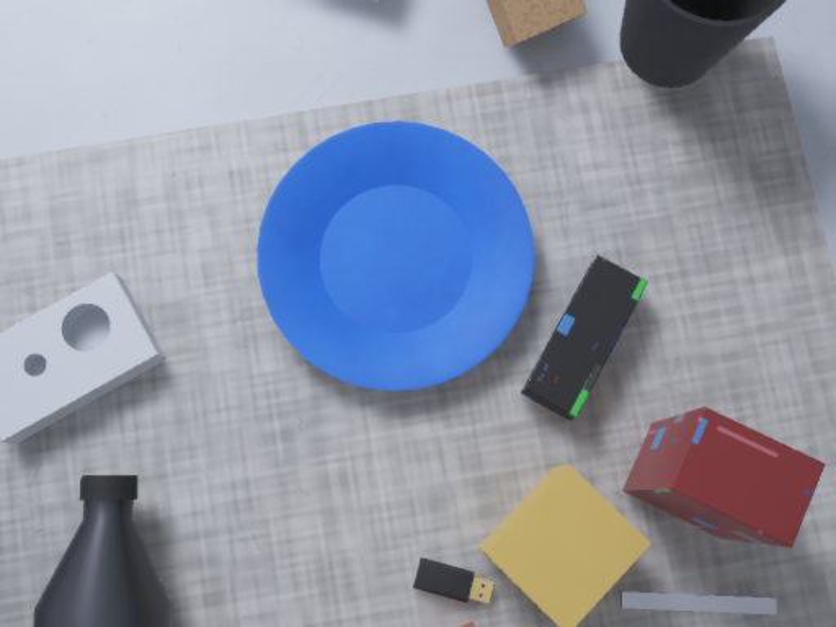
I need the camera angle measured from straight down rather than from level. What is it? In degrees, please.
Approximately 11 deg.
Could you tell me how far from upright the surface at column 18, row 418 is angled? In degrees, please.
Approximately 89 deg.
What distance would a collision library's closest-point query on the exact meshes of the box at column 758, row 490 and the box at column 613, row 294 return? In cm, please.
Approximately 4.2 centimetres.
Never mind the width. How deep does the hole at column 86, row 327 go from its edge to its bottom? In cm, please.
Approximately 1.7 centimetres.
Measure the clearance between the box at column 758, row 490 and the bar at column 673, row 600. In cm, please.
Approximately 3.1 centimetres.
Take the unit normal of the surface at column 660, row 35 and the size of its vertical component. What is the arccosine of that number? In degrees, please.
Approximately 83 deg.
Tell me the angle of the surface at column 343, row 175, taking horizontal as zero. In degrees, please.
Approximately 24 deg.
